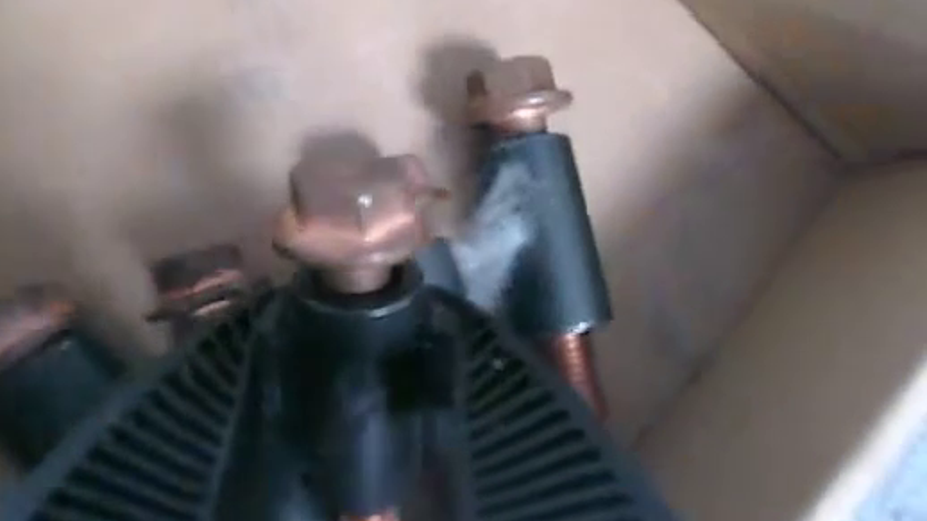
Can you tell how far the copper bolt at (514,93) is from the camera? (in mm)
Depth: 158 millimeters.
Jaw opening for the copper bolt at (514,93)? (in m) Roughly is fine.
Close to 0.02 meters.
